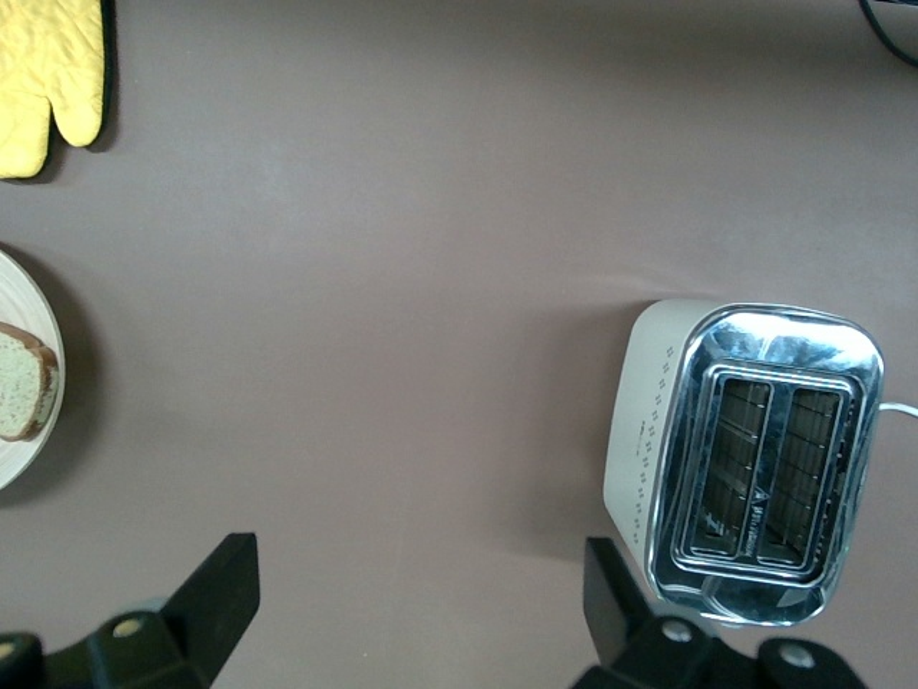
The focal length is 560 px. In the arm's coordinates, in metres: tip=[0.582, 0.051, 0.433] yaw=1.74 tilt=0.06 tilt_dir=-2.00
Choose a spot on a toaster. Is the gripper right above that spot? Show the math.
Toaster: at (748, 402)
Going straight down, the gripper lands at: (467, 368)
Offset right in the image ≈ 0.224 m
Offset up in the image ≈ -0.009 m
Image right, in the arm's axes = (cos(yaw), sin(yaw)) = (cos(1.74), sin(1.74)) = (-0.168, 0.986)
Image up, in the arm's axes = (-sin(yaw), cos(yaw)) = (-0.986, -0.168)
Move = offset right · image right + offset up · image up = 0.224 · (-0.168, 0.986) + (-0.009) · (-0.986, -0.168) = (-0.029, 0.222) m
New position = tip + move = (0.582, 0.051) + (-0.029, 0.222) = (0.553, 0.273) m
Distance to move = √((-0.029)² + 0.222²) = 0.224 m
Lined up (within 0.02 m)? 0.224 ≥ 0.02, so no
